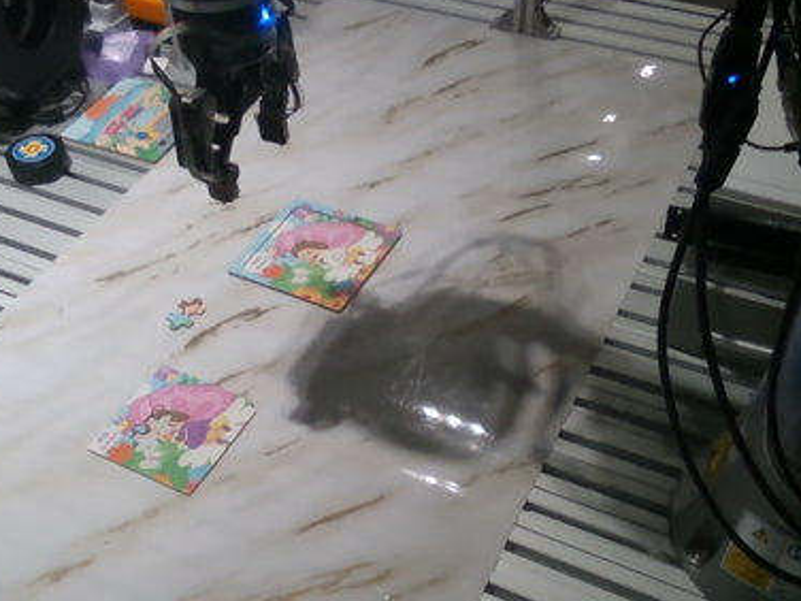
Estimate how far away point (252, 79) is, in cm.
77.2
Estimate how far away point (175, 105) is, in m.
0.72
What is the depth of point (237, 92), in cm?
74.8
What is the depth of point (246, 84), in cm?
75.0
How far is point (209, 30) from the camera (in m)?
0.70
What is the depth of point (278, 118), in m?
0.84
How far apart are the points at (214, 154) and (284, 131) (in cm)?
10.3
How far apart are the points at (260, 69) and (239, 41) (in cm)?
5.5
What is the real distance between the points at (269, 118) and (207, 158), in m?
0.12
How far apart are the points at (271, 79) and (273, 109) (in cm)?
4.8
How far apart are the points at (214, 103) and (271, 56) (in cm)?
10.0
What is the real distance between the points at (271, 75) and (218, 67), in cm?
7.3
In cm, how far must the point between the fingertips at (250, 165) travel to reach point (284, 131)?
4.5
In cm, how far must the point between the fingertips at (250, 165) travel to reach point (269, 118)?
4.7
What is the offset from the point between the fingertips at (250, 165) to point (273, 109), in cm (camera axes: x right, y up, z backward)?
2.0, 4.8, -0.2
